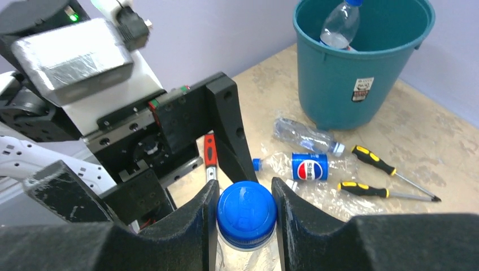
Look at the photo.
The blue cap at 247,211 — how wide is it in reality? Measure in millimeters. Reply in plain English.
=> A gripper closing on the blue cap at 247,211 needs an opening of about 30 millimeters.
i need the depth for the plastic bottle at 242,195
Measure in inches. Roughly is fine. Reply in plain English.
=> The distance between the lens and the plastic bottle at 242,195 is 5 inches.
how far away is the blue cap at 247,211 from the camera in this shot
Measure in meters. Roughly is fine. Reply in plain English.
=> From the lens, the blue cap at 247,211 is about 0.12 meters away.
